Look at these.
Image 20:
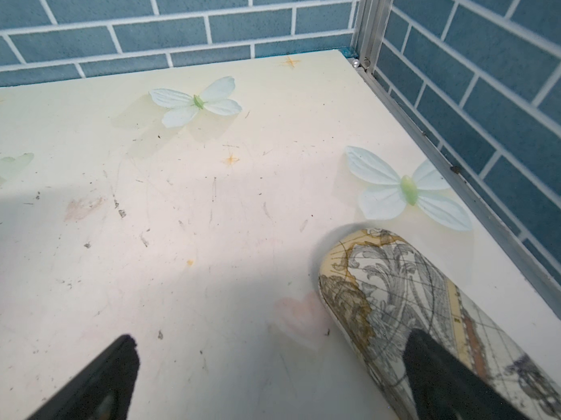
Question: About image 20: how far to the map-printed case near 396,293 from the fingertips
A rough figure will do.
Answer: About 0.08 m straight-line.

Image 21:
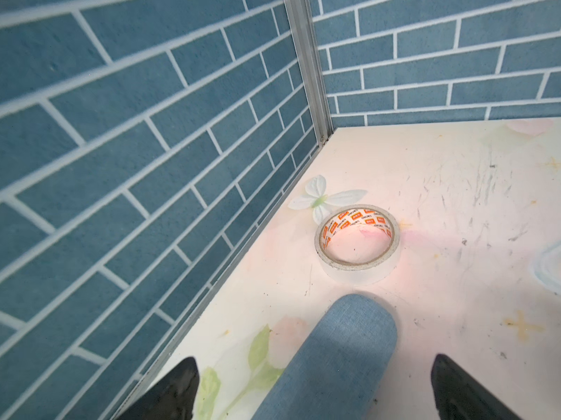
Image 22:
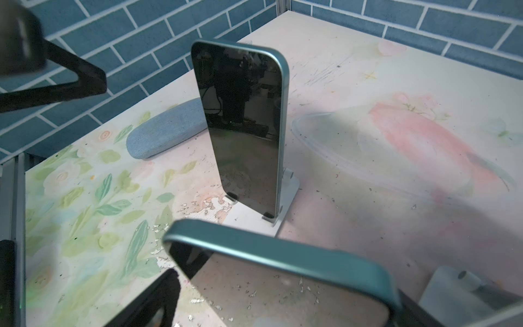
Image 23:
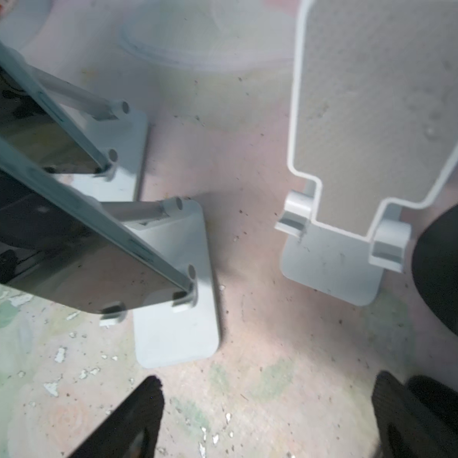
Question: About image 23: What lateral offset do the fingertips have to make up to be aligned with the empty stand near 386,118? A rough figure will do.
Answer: Something like 0.05 m to the right.

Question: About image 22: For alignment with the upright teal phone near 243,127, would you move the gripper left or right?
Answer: Left, no doubt.

